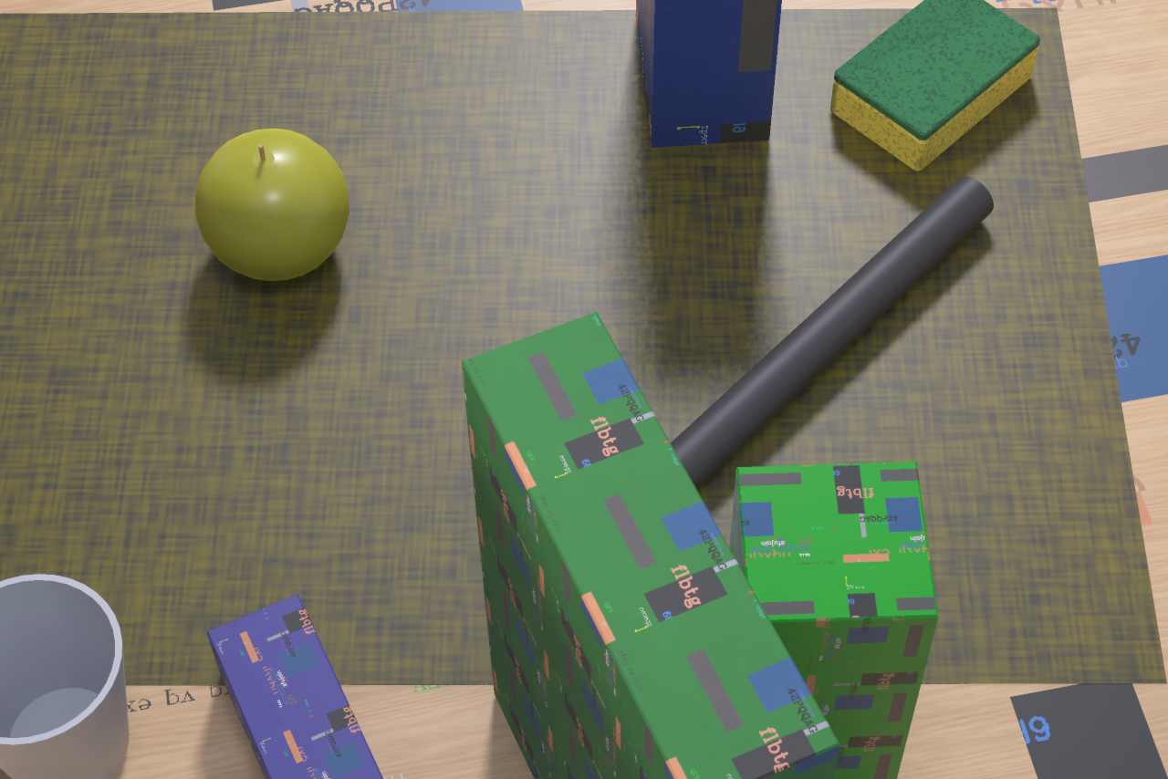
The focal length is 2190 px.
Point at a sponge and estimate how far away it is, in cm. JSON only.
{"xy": [933, 77], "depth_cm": 118.1}
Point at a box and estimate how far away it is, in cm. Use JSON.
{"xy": [844, 594], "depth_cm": 80.3}
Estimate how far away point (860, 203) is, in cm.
117.3
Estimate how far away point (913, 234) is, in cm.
112.9
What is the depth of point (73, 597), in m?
0.957
